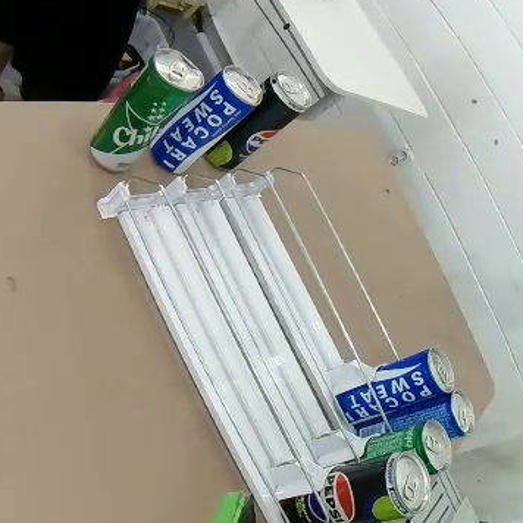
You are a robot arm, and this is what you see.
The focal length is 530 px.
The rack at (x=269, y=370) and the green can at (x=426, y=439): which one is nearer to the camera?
It's the green can.
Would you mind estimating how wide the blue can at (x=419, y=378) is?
Looks like 5.1 cm.
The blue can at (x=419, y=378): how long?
Roughly 13.4 cm at its longest.
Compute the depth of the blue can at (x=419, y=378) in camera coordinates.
Roughly 54.3 cm.
